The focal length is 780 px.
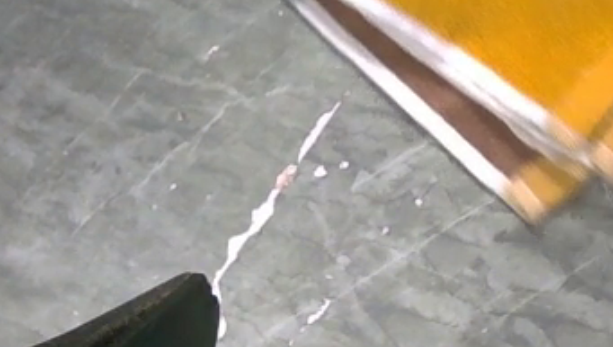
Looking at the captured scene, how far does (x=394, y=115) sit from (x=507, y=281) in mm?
69

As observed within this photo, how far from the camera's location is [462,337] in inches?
10.02

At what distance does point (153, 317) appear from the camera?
0.128 meters

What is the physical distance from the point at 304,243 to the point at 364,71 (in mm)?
63

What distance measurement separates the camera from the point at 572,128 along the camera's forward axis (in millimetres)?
227

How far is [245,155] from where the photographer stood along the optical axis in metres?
0.282

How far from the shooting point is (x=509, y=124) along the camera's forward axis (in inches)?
9.69

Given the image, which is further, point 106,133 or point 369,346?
point 106,133

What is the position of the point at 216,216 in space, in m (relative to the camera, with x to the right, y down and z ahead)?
(-0.030, 0.015, 0.281)

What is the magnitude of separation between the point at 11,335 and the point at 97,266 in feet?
0.126

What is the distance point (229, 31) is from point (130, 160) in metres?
0.058

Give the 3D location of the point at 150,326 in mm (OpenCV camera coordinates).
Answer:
(-23, 24, 126)

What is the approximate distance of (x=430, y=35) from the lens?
0.253m

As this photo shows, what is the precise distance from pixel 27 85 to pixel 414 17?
144 millimetres

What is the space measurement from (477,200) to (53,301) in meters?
0.152

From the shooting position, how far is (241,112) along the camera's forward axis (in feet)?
0.932

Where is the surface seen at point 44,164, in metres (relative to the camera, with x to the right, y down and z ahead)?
(-0.091, -0.003, 0.299)

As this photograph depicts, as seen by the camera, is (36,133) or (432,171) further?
(36,133)

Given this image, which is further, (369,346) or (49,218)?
(49,218)

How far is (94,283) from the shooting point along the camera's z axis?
288 millimetres

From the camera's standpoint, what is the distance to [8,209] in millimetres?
300
